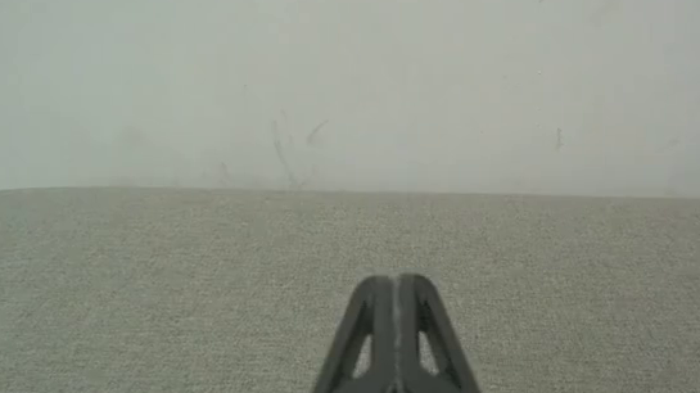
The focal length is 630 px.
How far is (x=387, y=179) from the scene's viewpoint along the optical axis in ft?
2.064

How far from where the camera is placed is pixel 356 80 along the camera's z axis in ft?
1.911

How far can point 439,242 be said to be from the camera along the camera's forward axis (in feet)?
1.314

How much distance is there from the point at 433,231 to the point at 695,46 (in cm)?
30.8

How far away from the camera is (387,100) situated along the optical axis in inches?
23.13

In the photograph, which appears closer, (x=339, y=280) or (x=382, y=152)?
(x=339, y=280)

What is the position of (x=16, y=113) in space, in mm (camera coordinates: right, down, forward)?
(-321, -80, 648)

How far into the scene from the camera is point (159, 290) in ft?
1.213

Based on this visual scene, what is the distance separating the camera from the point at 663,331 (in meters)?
0.301

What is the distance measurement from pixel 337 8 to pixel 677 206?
0.319 m

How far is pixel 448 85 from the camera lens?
1.878ft

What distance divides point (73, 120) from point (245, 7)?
8.38 inches

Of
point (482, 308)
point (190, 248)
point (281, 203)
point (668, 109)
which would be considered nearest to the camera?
point (482, 308)

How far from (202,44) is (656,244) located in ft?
1.364

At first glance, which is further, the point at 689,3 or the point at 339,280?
the point at 689,3

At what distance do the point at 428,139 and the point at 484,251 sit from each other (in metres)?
0.234

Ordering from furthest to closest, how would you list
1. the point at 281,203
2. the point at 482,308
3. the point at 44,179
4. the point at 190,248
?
the point at 44,179 > the point at 281,203 > the point at 190,248 > the point at 482,308

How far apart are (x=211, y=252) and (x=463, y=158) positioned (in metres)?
0.288

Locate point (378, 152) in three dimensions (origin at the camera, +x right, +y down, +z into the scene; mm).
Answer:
(28, -43, 616)

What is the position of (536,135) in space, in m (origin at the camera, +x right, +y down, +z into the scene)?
(0.174, -0.057, 0.584)

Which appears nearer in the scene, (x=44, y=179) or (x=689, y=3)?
(x=689, y=3)

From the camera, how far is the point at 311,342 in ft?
1.035

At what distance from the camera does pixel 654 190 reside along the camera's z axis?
594 mm
